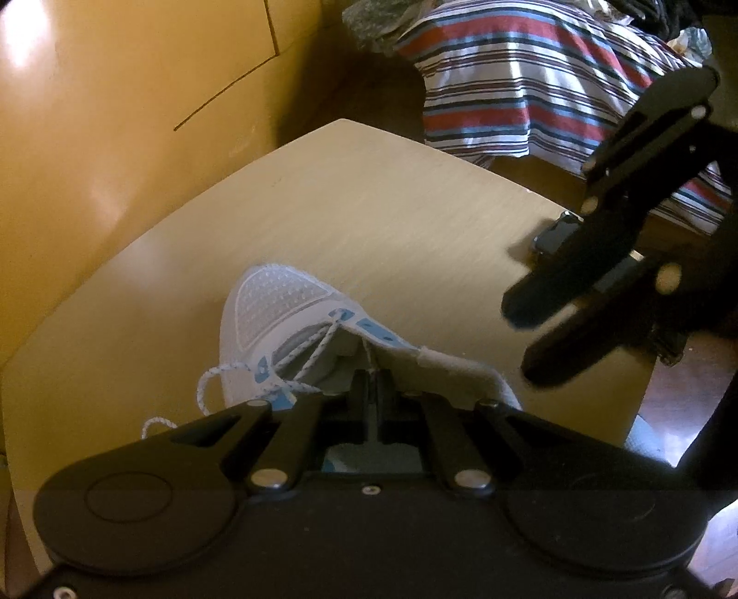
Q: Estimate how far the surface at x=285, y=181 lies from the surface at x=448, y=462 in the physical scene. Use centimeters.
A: 40.3 centimetres.
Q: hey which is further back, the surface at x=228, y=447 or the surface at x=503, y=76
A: The surface at x=503, y=76.
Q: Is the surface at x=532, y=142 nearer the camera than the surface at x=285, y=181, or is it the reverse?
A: The surface at x=285, y=181.
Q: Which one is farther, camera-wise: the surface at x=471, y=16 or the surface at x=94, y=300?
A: The surface at x=471, y=16.
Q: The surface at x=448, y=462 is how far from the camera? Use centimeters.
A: 6.4 centimetres.
